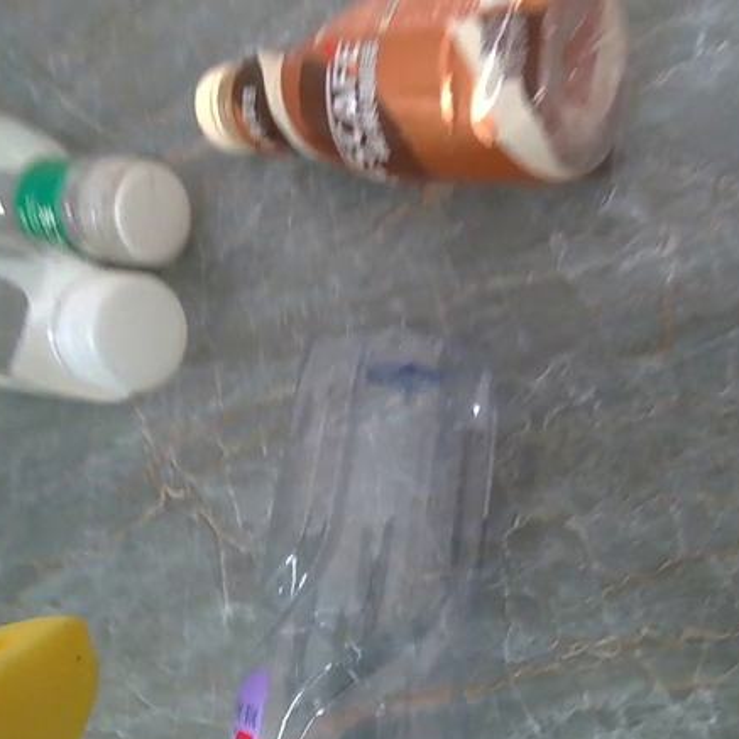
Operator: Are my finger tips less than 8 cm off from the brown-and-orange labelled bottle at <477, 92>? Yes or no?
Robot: No
